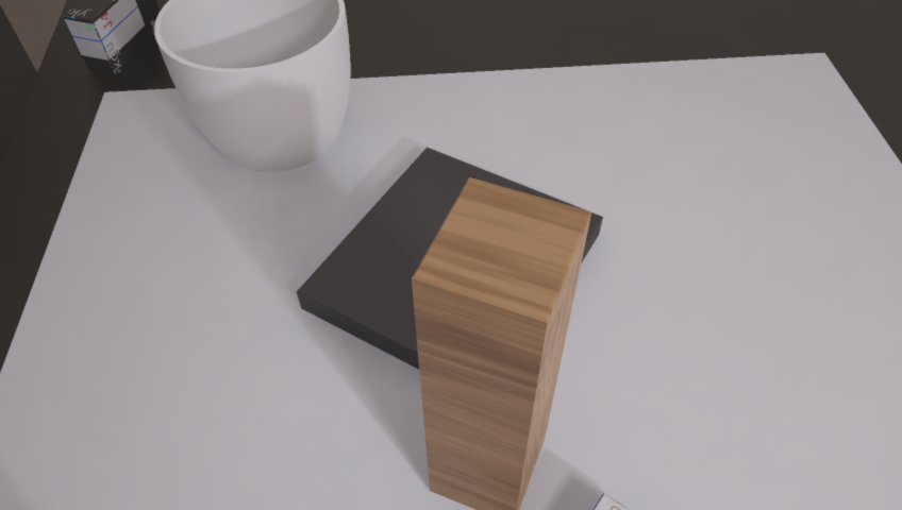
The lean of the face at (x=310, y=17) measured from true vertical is 4 degrees.
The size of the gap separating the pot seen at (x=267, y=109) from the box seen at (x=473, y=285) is 20.3 centimeters.
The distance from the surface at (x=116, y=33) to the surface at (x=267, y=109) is 21.2 centimeters.
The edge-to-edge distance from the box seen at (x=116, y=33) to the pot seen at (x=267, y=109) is 10.1 centimeters.
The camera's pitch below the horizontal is 50 degrees.
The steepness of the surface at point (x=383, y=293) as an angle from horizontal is 0 degrees.
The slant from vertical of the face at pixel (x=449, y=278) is 90 degrees.
